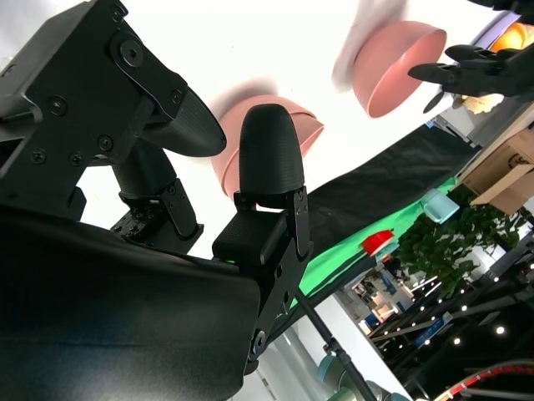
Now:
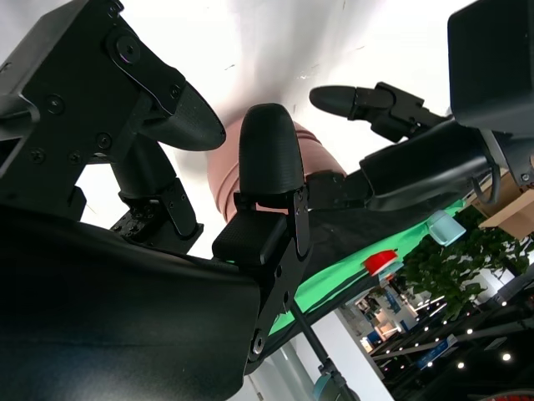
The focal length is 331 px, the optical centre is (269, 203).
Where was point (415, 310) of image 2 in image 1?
[411, 291]
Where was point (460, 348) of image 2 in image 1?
[455, 325]
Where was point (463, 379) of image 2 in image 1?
[459, 354]
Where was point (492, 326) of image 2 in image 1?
[486, 301]
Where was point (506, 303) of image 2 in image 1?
[498, 279]
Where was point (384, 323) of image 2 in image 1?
[381, 306]
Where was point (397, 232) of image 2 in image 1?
[393, 212]
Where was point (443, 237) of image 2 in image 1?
[437, 215]
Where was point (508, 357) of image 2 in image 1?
[502, 330]
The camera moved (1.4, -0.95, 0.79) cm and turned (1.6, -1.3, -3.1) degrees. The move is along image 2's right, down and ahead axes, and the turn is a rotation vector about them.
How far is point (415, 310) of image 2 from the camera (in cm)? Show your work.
In image 1: (411, 291)
Lens distortion: small
With the camera's turn undone = (411, 291) rotated by (-1.6, 1.3, 3.1) degrees = (416, 310)
Parallax in x = 416 - 415 = 1 px, too small to triangulate
Depth ~ 621.9 cm
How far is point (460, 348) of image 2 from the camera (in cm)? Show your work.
In image 1: (455, 325)
Lens distortion: small
With the camera's turn undone = (455, 325) rotated by (-1.6, 1.3, 3.1) degrees = (460, 348)
Parallax in x = 460 - 460 = 0 px, too small to triangulate
Depth ~ 526.7 cm
